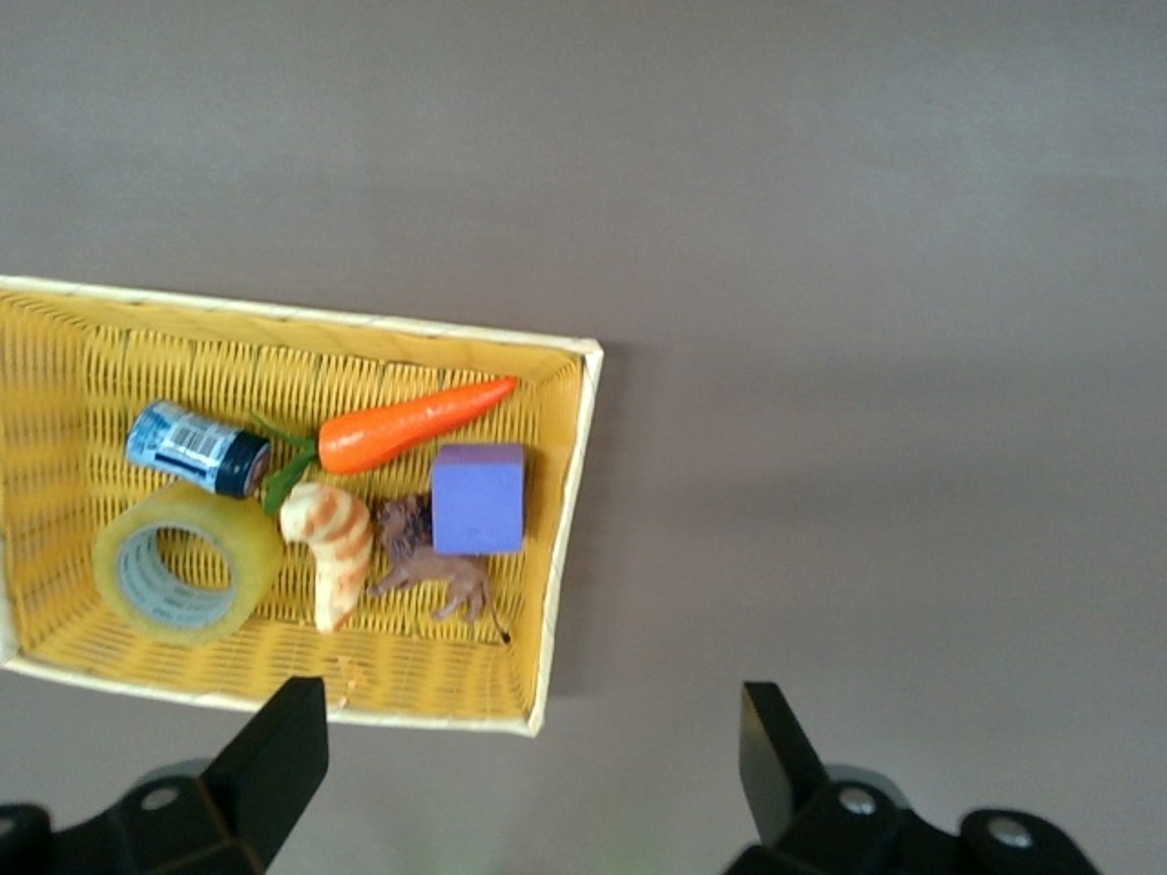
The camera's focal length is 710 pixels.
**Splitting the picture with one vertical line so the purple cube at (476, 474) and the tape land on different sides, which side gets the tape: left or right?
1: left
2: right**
1

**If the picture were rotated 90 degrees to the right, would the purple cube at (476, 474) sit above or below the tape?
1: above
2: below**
2

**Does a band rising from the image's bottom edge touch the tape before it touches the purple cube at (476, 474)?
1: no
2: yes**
2

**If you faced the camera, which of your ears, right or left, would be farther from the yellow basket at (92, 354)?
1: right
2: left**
2

